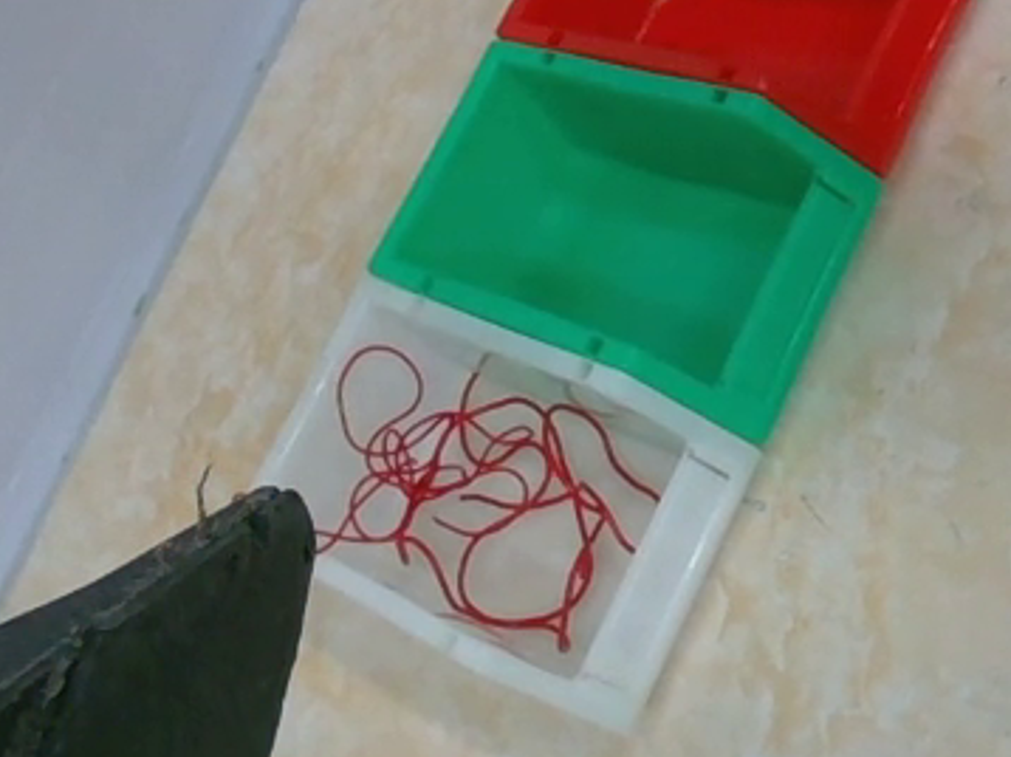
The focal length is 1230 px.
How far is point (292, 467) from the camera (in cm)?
50.7
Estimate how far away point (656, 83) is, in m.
0.498
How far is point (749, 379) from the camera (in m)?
0.474
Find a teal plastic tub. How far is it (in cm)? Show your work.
Position in the image: (633, 216)
Edge pixels: (444, 133), (829, 303)
Span in pixels = √((829 - 444)² + (303 - 133)²) = 421 px
Physical span ≈ 18.5 cm
Distance from the camera = focal length · physical span / span in pixels = 1230 · 18.5 / 421 = 54.0 cm
